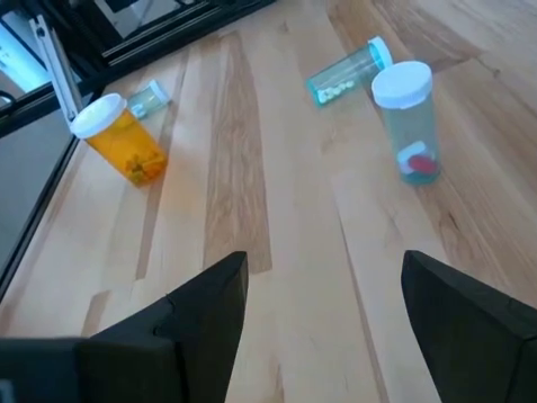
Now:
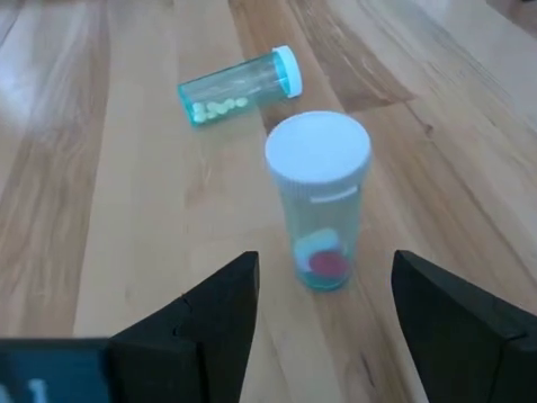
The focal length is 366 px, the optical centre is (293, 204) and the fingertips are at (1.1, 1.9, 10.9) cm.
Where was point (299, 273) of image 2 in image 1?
[403, 176]
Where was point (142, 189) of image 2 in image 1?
[293, 149]
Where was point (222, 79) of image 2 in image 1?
[334, 70]
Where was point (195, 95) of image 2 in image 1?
[318, 84]
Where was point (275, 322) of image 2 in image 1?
[390, 206]
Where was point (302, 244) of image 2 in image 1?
[402, 155]
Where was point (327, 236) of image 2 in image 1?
[418, 146]
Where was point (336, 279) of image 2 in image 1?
[429, 175]
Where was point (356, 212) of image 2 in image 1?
[435, 124]
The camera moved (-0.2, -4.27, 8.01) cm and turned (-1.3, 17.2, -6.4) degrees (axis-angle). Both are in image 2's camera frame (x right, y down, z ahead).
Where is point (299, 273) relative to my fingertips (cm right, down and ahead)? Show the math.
Same point in image 1: (403, 176)
Lens distortion: small
With the camera's turn undone = (403, 176) rotated by (1.3, -17.2, 6.4) degrees = (293, 175)
Parallax in y = 175 - 273 = -98 px
Pixels from centre = 175 - 204 = -29 px
Depth = (focal length · move down - pixels from centre · move ahead) / parallax = (366 · (-4.27) - (-29) · 8.01) / (-98) = (-1562.82 - (-232.29)) / (-98) = -1330.53 / (-98) = 13.6 cm
Right of the camera = (x - centre x) · depth / focal length = (299 - 293) · 13.6 / 366 = 0.2 cm
Down from the camera = (y - centre y) · depth / focal length = (273 - 204) · 13.6 / 366 = 2.6 cm
From the fingertips = (right, down, depth) - fingertips = (0.2, 2.6, 13.6) - (1.1, 1.9, 10.9) = (-0.9, 0.7, 2.7) cm
Would closing now pinch that exact spot? no
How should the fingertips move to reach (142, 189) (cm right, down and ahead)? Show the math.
Same point in image 1: (293, 149)
Lens distortion: small
With the camera's turn undone = (293, 149) rotated by (1.3, -17.2, 6.4) degrees = (187, 132)
Parallax in y = 132 - 189 = -57 px
Pixels from centre = 132 - 204 = -72 px
Depth = (focal length · move down - pixels from centre · move ahead) / parallax = (366 · (-4.27) - (-72) · 8.01) / (-57) = (-1562.82 - (-576.72)) / (-57) = -986.1 / (-57) = 17.3 cm
Right of the camera = (x - centre x) · depth / focal length = (142 - 293) · 17.3 / 366 = -7.1 cm
Down from the camera = (y - centre y) · depth / focal length = (189 - 204) · 17.3 / 366 = -0.7 cm
From the fingertips = (right, down, depth) - fingertips = (-7.1, -0.7, 17.3) - (1.1, 1.9, 10.9) = (-8.2, -2.6, 6.4) cm
Would closing now pinch that exact spot? no
